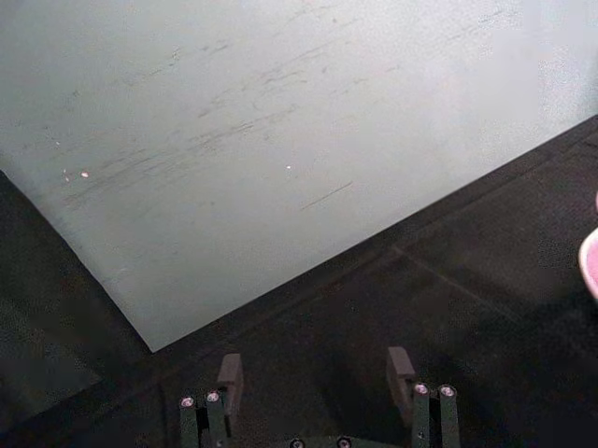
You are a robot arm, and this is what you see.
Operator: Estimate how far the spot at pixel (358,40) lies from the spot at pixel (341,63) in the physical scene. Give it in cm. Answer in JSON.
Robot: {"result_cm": 5.4}
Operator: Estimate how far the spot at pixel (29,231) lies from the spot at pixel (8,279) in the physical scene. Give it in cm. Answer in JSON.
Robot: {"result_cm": 7.6}
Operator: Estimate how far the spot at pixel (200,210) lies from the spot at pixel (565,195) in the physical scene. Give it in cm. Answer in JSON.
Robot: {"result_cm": 56.0}
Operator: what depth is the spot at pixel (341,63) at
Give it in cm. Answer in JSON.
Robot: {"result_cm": 69.2}
